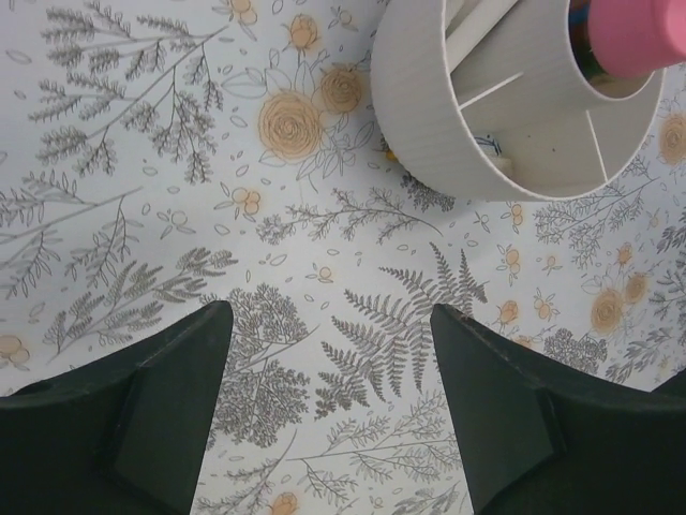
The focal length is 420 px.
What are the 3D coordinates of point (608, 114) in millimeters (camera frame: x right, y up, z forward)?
(154, 83, 234)

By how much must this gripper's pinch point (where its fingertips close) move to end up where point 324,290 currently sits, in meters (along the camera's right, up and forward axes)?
(-0.005, -0.001, 0.124)

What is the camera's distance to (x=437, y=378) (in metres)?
0.316

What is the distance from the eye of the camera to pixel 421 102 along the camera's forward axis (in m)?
0.200

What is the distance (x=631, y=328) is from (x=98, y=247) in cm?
44.8

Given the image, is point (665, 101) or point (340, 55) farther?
point (665, 101)

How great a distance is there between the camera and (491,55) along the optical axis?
0.206 metres

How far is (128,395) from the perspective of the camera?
0.078 metres

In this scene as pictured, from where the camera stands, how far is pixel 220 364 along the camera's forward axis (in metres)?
0.138

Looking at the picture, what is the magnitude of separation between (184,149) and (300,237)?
8.4 centimetres

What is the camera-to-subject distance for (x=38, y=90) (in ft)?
0.672

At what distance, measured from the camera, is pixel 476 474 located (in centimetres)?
10.5

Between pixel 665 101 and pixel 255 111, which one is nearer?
pixel 255 111

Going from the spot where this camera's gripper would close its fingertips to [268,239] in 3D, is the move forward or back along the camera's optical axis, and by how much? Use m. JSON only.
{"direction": "forward", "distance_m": 0.107}

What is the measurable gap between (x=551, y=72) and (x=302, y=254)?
16.2cm

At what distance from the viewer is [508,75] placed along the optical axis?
0.654 feet

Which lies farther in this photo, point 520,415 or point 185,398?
point 185,398

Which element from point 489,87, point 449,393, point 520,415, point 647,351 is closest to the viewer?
point 520,415

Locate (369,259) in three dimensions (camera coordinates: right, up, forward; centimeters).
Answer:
(2.3, 0.2, 28.3)

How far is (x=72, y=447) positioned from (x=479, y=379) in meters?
0.085

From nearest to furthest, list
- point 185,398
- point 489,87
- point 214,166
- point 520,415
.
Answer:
1. point 520,415
2. point 185,398
3. point 489,87
4. point 214,166

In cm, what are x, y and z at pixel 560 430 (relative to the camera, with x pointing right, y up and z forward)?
(3.6, -2.7, 6.6)

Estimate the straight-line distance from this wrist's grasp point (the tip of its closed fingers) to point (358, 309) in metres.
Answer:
0.137

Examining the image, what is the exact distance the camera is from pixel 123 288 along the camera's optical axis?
230mm

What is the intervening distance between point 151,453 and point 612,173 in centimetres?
25.0

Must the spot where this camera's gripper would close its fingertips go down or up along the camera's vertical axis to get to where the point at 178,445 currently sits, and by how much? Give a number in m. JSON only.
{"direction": "down", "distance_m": 0.027}

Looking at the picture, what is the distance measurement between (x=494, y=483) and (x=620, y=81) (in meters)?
0.185
